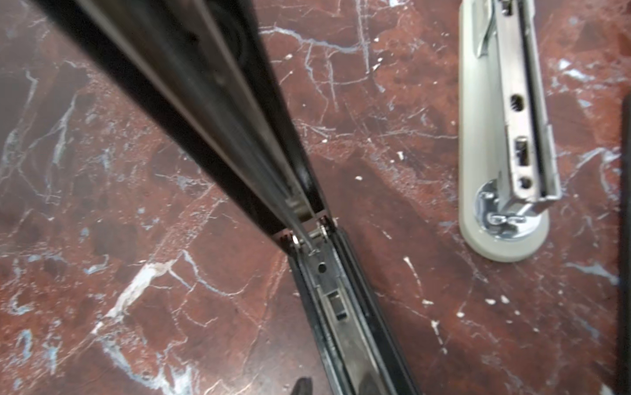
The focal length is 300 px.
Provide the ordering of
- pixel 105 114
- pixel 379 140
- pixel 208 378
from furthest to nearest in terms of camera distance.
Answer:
pixel 105 114, pixel 379 140, pixel 208 378

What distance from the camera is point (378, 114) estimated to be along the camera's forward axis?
177 millimetres

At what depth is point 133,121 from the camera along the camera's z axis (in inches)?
8.51

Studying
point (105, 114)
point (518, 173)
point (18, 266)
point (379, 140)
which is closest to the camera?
point (518, 173)

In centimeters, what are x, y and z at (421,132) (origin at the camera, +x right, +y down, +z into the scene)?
(5.9, -3.3, 16.7)

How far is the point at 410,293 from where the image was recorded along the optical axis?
13.6 cm

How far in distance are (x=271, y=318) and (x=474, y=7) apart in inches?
7.88

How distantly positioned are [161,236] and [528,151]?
19.1 centimetres

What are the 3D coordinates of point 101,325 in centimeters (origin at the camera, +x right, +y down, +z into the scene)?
(-11.6, 6.6, 16.4)

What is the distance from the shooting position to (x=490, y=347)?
121mm

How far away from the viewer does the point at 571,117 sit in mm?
152

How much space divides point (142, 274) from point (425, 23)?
223 mm

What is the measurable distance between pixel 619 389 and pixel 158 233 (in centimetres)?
22.9

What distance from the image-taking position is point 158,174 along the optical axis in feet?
0.638

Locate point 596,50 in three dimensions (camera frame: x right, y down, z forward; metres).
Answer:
(0.156, -0.076, 0.163)

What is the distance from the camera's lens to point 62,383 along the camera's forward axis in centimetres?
15.6

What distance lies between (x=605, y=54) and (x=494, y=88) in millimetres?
76

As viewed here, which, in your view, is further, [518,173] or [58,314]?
[58,314]

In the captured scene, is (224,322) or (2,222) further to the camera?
(2,222)

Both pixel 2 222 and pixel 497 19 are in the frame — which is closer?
pixel 497 19

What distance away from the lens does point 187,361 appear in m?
0.146

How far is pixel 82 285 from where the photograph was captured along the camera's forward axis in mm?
176

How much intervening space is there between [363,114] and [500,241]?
9.8 centimetres
